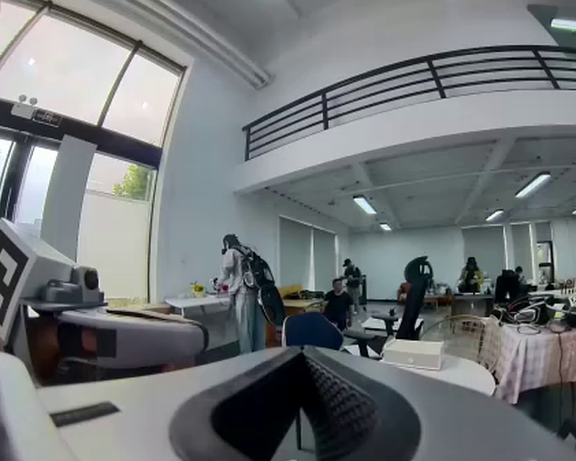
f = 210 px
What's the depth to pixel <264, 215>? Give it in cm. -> 414.9 centimetres
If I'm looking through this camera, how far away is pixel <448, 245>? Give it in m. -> 5.289 metres
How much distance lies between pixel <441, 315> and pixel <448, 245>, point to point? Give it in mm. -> 2252 millimetres
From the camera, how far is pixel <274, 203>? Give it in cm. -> 442.1 centimetres
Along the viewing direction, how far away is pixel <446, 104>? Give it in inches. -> 66.0 inches
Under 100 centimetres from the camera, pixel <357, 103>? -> No
